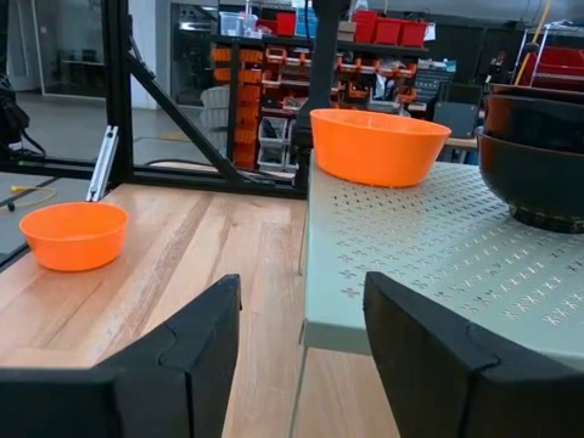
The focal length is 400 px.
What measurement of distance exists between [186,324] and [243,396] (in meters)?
0.267

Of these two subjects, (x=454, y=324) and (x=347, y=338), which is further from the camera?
(x=347, y=338)

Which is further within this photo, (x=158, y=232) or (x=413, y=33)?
(x=413, y=33)

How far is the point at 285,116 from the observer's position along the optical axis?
2795 mm

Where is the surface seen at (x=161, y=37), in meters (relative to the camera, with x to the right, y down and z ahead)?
(-1.530, -2.117, 4.458)

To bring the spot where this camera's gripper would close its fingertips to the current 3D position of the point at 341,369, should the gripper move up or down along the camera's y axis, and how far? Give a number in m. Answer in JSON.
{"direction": "down", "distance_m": 0.118}

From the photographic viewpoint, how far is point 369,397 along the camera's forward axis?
331 mm

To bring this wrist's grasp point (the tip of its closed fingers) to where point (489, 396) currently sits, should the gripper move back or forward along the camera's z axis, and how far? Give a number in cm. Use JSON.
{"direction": "back", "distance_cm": 5.2}

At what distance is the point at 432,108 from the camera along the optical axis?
8.244 ft

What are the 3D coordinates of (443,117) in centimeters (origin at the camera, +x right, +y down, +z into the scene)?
(89.3, -60.3, 240.8)

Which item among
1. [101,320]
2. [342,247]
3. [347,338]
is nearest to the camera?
[347,338]

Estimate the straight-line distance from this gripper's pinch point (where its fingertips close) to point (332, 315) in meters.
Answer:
0.040

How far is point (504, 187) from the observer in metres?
0.261

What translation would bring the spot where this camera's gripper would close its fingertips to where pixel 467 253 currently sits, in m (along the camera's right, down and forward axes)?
(0.090, -0.001, 0.104)

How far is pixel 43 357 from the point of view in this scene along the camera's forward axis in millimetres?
315

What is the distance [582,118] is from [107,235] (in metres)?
0.439

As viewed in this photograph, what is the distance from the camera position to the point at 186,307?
81 millimetres

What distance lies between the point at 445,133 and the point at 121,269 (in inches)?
15.03

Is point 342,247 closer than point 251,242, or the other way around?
point 342,247

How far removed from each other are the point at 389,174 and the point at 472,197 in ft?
0.219

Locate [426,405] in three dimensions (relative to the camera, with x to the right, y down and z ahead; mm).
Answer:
(25, 35, 75)

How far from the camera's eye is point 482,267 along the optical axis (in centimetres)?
19.9

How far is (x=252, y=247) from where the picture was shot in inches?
22.04

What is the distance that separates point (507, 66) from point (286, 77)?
3.478 metres

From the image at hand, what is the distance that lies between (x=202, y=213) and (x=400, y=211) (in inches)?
17.96

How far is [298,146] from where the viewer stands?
2.436ft

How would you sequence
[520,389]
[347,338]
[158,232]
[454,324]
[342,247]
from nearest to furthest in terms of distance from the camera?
[520,389]
[454,324]
[347,338]
[342,247]
[158,232]
